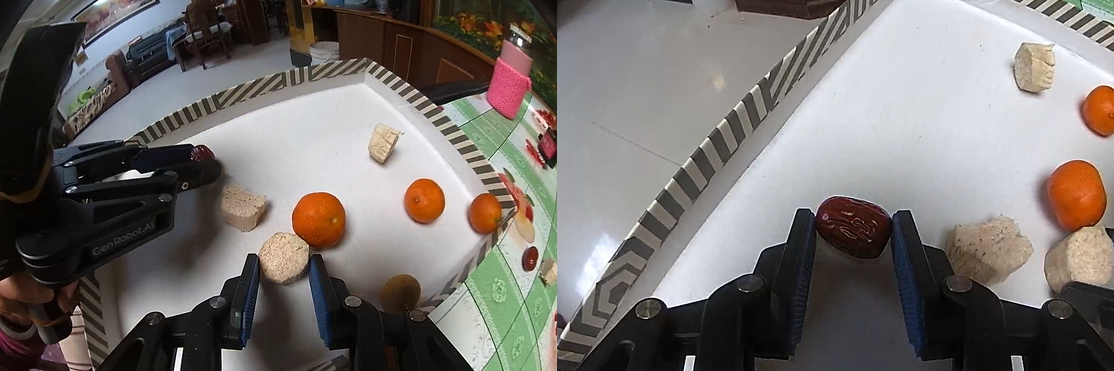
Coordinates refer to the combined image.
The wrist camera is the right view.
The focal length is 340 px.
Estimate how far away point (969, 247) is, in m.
0.12
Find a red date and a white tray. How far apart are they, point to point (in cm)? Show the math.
Red date: pixel (853, 227), depth ≈ 11.4 cm
White tray: pixel (911, 112), depth ≈ 17.4 cm
Difference across the image ≈ 5.4 cm
Depth difference = 17.4 - 11.4 = 6.0 cm
Total distance = √(difference across the image² + depth difference²) = √(5.4² + 6.0²) = 8.1 cm
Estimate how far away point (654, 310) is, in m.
0.06
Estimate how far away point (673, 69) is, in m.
1.38
